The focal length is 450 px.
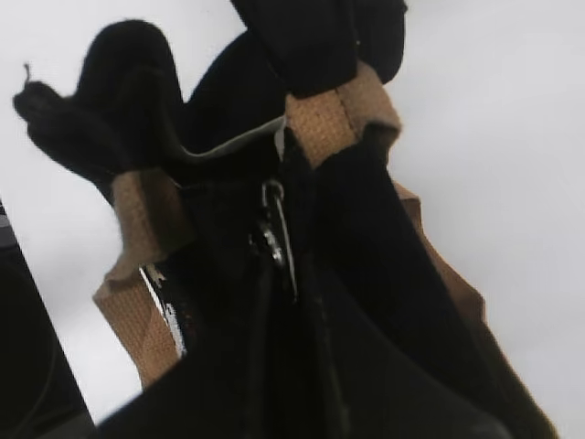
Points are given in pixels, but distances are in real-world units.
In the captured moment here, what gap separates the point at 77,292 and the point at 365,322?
0.278m

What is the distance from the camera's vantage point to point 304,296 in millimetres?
102

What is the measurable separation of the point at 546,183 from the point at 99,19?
348 mm

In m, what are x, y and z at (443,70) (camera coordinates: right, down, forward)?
(0.111, -0.098, 0.335)

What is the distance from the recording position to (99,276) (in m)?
0.311

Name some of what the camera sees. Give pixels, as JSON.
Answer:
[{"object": "zipper", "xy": [275, 233]}]

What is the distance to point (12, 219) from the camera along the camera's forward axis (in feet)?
1.024

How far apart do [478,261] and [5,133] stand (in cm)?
34.8

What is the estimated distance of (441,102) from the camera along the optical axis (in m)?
0.333

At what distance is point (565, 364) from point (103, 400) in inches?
12.63

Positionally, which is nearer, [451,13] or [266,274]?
[266,274]

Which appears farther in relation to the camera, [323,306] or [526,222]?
[526,222]

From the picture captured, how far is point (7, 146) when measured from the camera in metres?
0.317

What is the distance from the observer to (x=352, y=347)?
0.078 metres

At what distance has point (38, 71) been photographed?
1.063 feet

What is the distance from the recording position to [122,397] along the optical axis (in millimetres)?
304

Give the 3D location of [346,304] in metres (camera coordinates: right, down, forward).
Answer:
(0.011, 0.021, 0.093)

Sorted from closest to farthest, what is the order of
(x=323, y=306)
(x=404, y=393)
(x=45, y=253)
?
1. (x=404, y=393)
2. (x=323, y=306)
3. (x=45, y=253)
